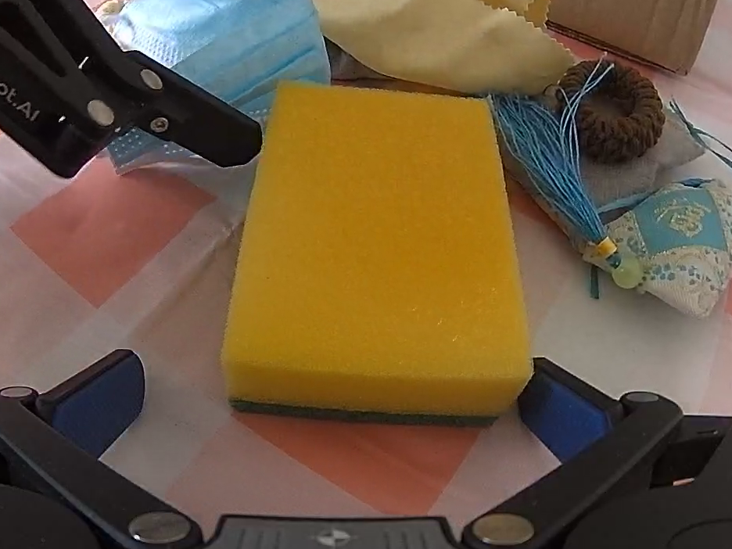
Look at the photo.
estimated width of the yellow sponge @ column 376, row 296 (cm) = 6.8
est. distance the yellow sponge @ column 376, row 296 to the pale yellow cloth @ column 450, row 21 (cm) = 12.6
